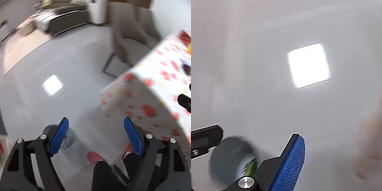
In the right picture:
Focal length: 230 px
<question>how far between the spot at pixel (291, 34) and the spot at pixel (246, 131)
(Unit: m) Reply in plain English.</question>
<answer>About 0.65 m.</answer>
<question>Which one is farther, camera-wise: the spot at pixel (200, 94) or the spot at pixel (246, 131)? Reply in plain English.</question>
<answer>I think the spot at pixel (200, 94).</answer>
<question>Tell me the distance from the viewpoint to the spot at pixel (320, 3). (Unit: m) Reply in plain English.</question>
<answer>About 1.46 m from the camera.</answer>
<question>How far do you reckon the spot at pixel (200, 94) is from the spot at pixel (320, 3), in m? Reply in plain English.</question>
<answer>About 0.99 m apart.</answer>
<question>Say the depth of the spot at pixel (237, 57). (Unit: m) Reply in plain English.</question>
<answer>1.39 m, roughly.</answer>
